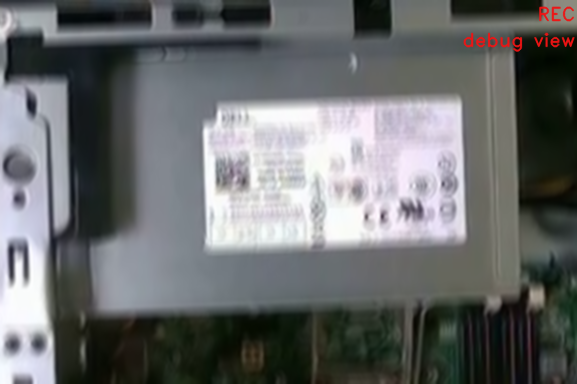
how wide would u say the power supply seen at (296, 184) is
7.8 cm
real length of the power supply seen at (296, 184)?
12.2 cm
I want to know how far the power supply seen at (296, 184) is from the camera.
22.3 cm
